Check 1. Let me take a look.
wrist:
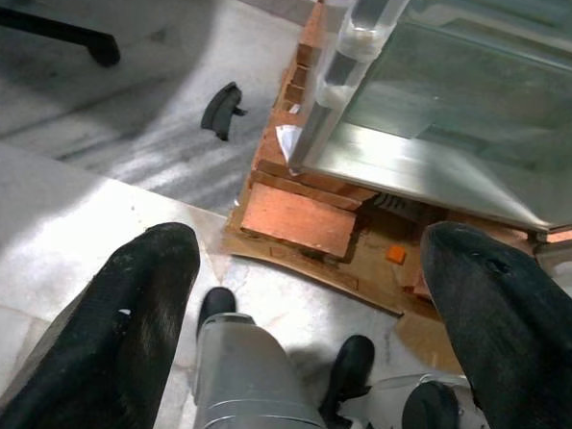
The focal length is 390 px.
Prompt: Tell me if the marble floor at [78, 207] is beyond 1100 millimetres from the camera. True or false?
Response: false

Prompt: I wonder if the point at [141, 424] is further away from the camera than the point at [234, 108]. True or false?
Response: false

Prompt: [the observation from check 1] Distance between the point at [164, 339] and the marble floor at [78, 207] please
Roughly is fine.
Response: 752 millimetres

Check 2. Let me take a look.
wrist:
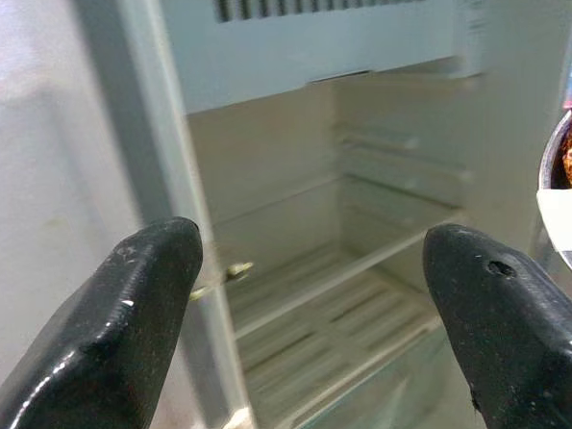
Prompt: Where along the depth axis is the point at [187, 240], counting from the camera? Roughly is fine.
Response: 96 millimetres

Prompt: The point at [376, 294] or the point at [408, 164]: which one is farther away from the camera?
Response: the point at [376, 294]

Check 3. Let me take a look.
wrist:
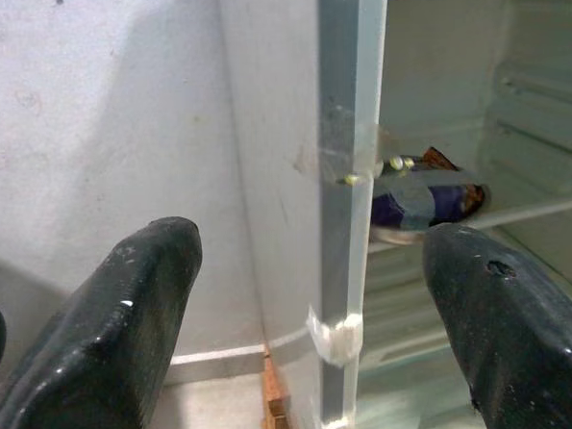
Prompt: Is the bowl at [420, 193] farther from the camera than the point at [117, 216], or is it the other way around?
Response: the point at [117, 216]

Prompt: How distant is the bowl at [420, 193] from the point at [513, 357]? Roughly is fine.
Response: 332 millimetres

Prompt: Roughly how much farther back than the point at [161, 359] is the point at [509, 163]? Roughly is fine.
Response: 521 millimetres

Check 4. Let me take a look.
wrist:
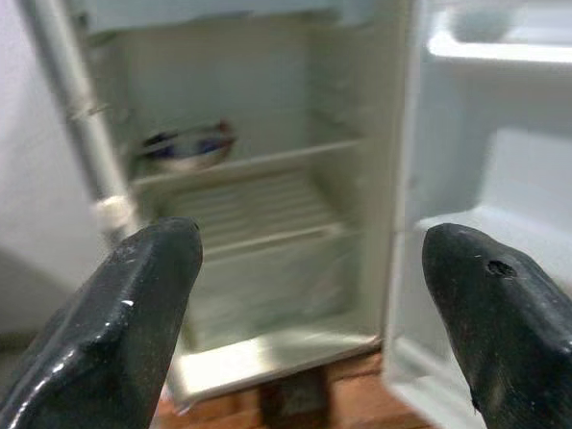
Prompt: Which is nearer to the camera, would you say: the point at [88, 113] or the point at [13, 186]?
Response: the point at [88, 113]

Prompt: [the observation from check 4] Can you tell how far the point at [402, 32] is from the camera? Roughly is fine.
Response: 490 millimetres

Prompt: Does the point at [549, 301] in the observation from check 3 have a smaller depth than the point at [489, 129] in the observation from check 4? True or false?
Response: true

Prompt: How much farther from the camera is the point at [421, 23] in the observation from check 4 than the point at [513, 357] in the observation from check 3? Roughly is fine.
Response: 308 millimetres

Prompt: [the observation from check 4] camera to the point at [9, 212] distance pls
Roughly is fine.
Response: 912 millimetres

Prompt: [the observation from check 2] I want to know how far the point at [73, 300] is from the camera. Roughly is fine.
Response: 65 millimetres

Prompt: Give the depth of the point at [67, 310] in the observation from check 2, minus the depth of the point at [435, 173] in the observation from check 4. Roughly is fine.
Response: -392 millimetres

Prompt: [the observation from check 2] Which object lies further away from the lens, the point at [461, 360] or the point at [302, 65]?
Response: the point at [302, 65]

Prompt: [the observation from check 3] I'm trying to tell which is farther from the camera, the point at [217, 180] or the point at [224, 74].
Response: the point at [217, 180]

